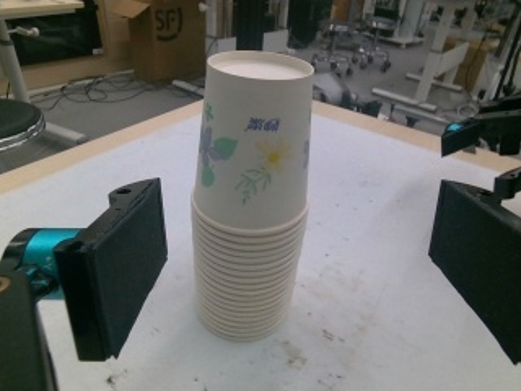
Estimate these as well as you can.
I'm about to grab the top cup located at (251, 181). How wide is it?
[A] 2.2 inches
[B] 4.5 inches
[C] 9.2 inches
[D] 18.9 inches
A
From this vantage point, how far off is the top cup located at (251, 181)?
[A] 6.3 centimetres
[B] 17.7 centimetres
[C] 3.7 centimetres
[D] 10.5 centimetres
B
